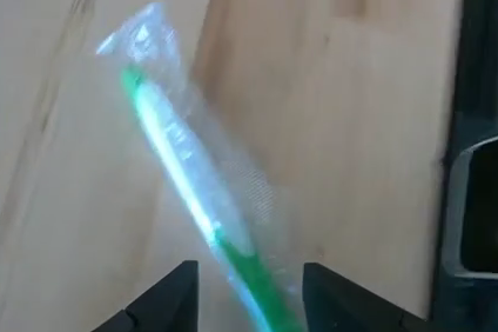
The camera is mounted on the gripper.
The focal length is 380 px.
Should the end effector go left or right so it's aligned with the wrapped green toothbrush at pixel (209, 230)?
Left
